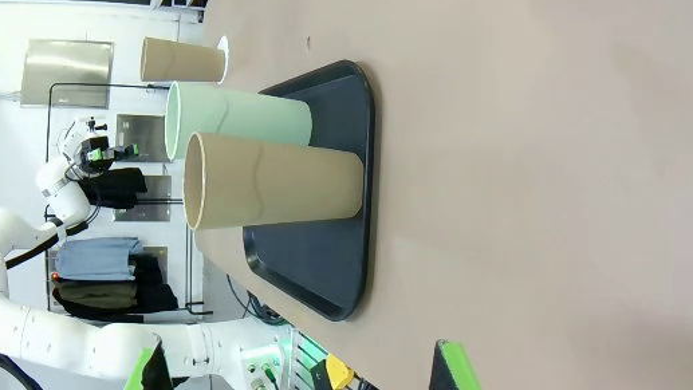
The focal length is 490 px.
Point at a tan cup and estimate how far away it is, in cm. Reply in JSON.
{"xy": [241, 181], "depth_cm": 39.2}
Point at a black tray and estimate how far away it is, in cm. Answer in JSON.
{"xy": [312, 260], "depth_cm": 55.3}
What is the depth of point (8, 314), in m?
0.812
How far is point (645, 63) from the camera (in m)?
0.199
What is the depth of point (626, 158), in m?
0.216
